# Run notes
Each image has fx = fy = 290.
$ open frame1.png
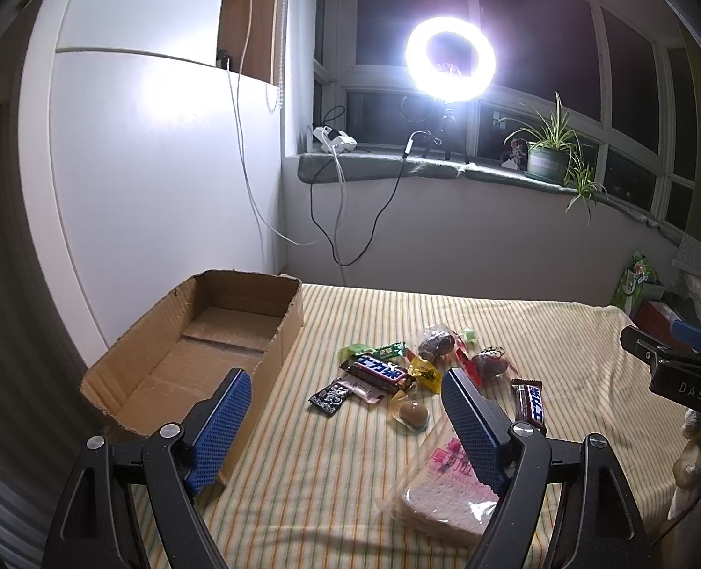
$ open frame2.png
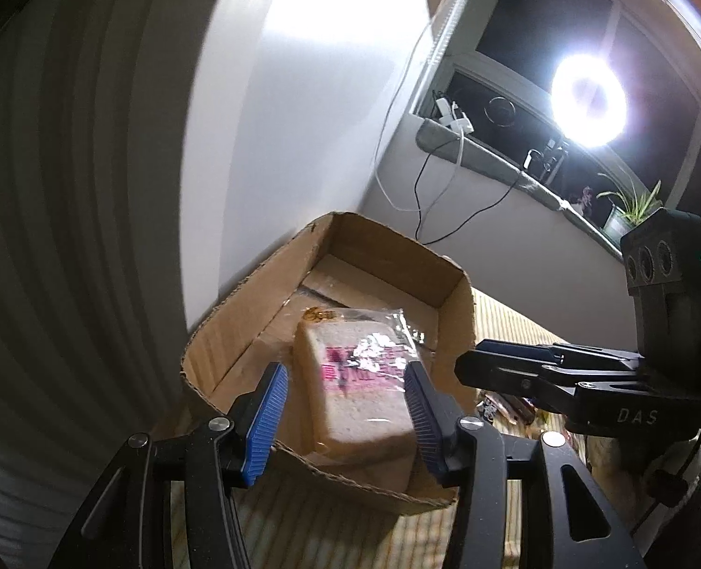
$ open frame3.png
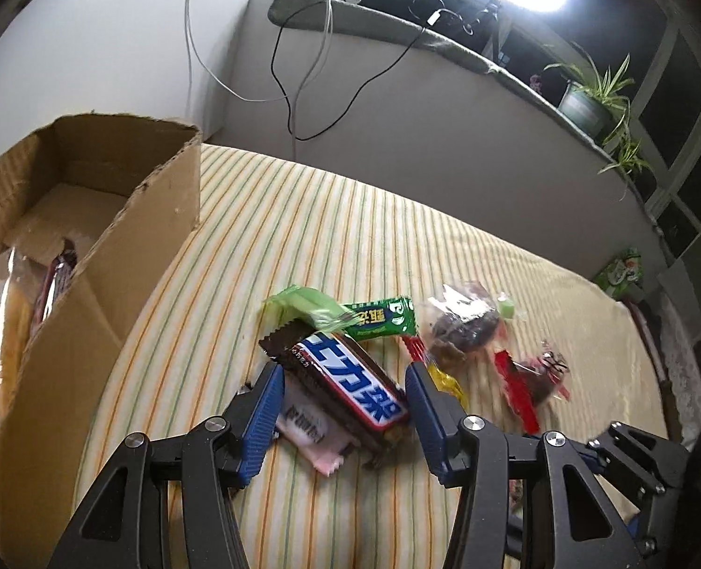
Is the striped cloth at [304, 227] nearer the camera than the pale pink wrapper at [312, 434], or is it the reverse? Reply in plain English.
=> The pale pink wrapper is in front.
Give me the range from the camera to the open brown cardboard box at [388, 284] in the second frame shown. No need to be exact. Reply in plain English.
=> It's about 34cm away.
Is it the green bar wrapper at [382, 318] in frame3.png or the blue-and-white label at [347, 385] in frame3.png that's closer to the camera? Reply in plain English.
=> The nearer one is the blue-and-white label.
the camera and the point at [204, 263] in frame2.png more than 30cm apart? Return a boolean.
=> False
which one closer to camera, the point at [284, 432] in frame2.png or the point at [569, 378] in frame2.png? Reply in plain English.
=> The point at [569, 378] in frame2.png is nearer.
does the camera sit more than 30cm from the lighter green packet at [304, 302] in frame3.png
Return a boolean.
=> False
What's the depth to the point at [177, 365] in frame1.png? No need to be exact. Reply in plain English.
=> Estimated at 29cm.
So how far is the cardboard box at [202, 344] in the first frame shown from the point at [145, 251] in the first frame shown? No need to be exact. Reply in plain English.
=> ~14cm
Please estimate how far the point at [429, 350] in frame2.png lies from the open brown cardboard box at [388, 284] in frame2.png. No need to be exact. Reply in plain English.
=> About 10cm apart.
